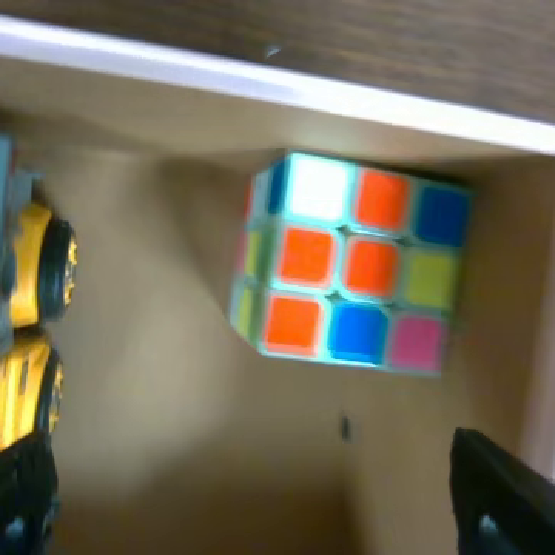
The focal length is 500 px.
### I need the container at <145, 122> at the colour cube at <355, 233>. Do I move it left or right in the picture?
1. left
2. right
2

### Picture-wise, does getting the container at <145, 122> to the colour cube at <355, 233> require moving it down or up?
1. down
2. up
1

